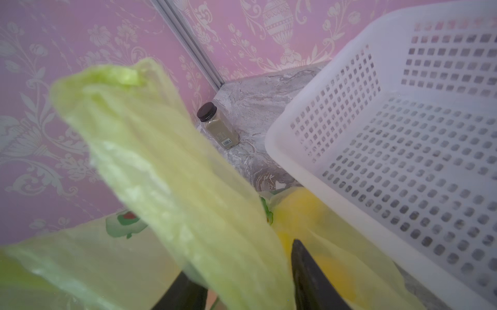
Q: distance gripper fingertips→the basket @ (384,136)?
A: It's 26.8 cm.
